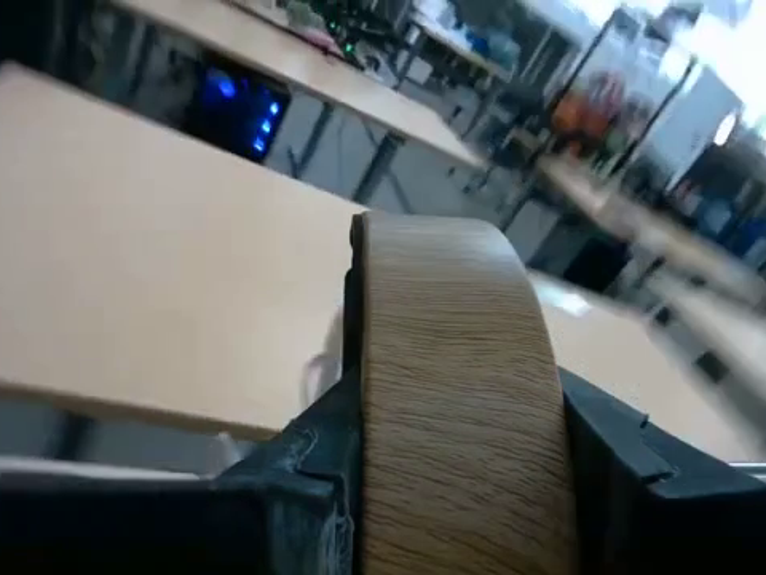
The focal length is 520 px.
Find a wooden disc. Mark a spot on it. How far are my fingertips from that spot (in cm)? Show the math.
Where the fingertips would meet: pixel (461, 382), depth ≈ 11.0 cm
Wooden disc: pixel (468, 486), depth ≈ 7.8 cm
Ahead = object depth − fingertip depth = 7.8 − 11.0 = -3.2 cm
Right of the fingertips ≈ -0.2 cm
Down from the fingertips ≈ 1.0 cm
Total distance = √(ahead² + right² + down²) = √((-3.2)² + (-0.2)² + 1.0²) = 3.4 cm
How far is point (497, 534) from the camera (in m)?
0.076
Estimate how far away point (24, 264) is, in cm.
58.5
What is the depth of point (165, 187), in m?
0.862
